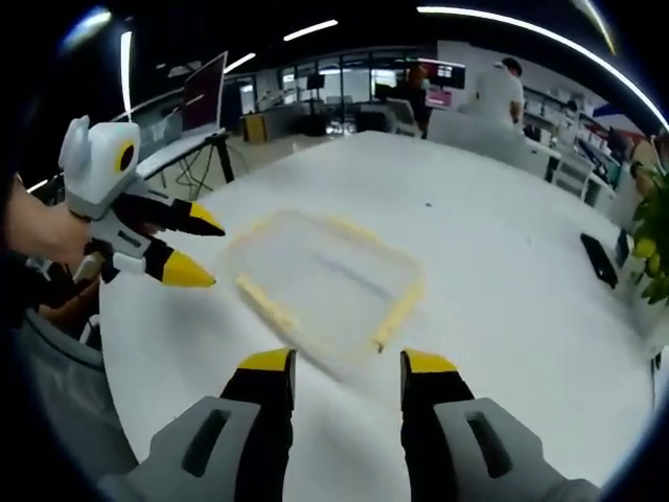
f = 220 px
Q1. Give the 3D distance separating the spot at pixel (x=193, y=213) and the container at (x=327, y=280). I need it in centimeters. Roughly is fine.
A1. As the crow flies, the spot at pixel (x=193, y=213) to the container at (x=327, y=280) is 17 cm.

Q2. I want to know how far the container at (x=327, y=280) is from the camera. I need it in centimeters. Roughly is fine.
A2. From where the picture was taken, the container at (x=327, y=280) is about 26 cm away.

Q3. Which one's nearer, the spot at pixel (x=375, y=234) or the spot at pixel (x=414, y=159)?
A3. Weighing the spot at pixel (x=375, y=234) against the spot at pixel (x=414, y=159) for camera distance, the nearer is the spot at pixel (x=375, y=234).

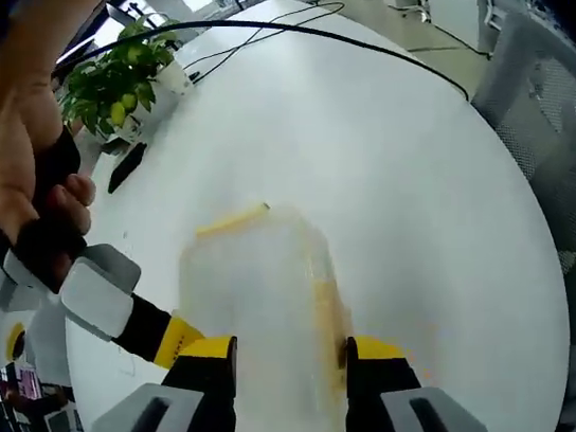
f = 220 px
Q4. Give the 3D distance separating the yellow latch at (x=235, y=220) and the white table at (x=402, y=173). I need it in centimeters. Roughly is fine.
A4. As the crow flies, the yellow latch at (x=235, y=220) to the white table at (x=402, y=173) is 19 cm.

Q5. I want to know how far the white table at (x=402, y=173) is from the camera. I need it in centimeters. Roughly is fine.
A5. From where the picture was taken, the white table at (x=402, y=173) is about 20 cm away.

Q6. Which one's nearer, the spot at pixel (x=267, y=397) or the yellow latch at (x=235, y=220)?
A6. Weighing the spot at pixel (x=267, y=397) against the yellow latch at (x=235, y=220) for camera distance, the nearer is the spot at pixel (x=267, y=397).

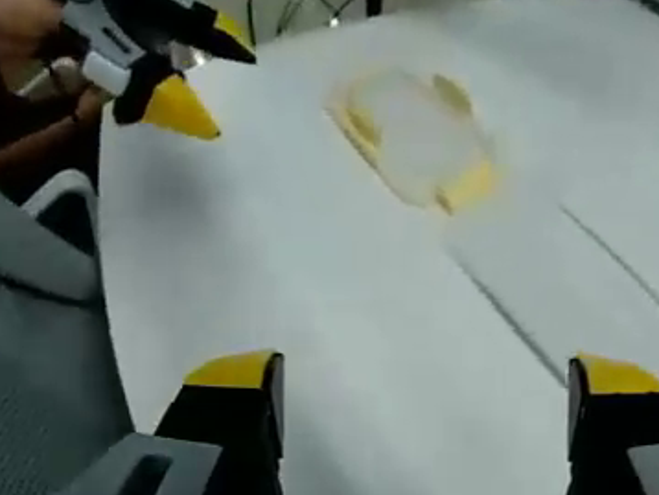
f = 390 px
Q7. Give the 3D distance separating the spot at pixel (x=225, y=120) and the container at (x=416, y=133). I need it in centimeters. Roughly is fine.
A7. As the crow flies, the spot at pixel (x=225, y=120) to the container at (x=416, y=133) is 20 cm.

Q8. I want to know how far the spot at pixel (x=104, y=59) is from the camera. I need it in centimeters. Roughly is fine.
A8. From where the picture was taken, the spot at pixel (x=104, y=59) is about 18 cm away.

Q9. Which one's nearer, the spot at pixel (x=258, y=190) or the spot at pixel (x=402, y=105)?
A9. Weighing the spot at pixel (x=258, y=190) against the spot at pixel (x=402, y=105) for camera distance, the nearer is the spot at pixel (x=258, y=190).

